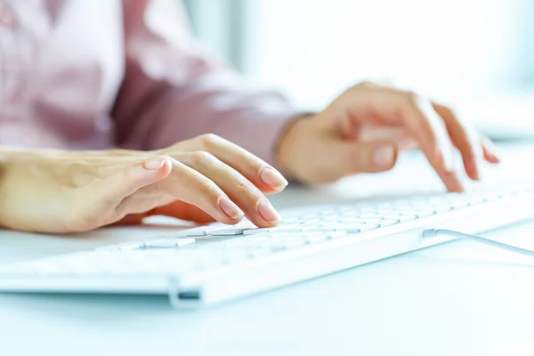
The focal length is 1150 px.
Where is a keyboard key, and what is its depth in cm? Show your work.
Position in the image: (167, 243)
Opposite edges: (144, 244), (194, 241)
Size in the image = √((194 - 144)² + (244 - 241)²) = 50 px
True size ≈ 2.1 cm
Depth = focal length × true size / size in the image = 1150 × 2.1 / 50 = 48.3 cm
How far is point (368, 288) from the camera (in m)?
0.468
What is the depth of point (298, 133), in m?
0.717
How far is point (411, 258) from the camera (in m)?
0.507
